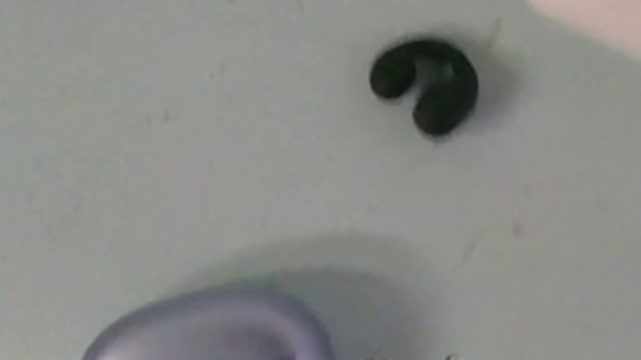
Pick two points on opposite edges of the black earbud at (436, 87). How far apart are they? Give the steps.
True size ~ 2.5 cm
Opposite edges: (390, 48), (469, 115)
Size in the image = sqrt((469 - 390)**2 + (115 - 48)**2) = 104 px
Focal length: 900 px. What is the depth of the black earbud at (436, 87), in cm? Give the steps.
Depth = focal length * true size / size in the image = 900 * 2.5 / 104 = 21.6 cm
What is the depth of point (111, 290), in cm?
23.1
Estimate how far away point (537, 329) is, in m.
0.24
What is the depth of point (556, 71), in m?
0.23
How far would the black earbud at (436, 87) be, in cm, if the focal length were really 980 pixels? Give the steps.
Depth = focal length * true size / size in the image = 980 * 2.5 / 104 = 23.6 cm
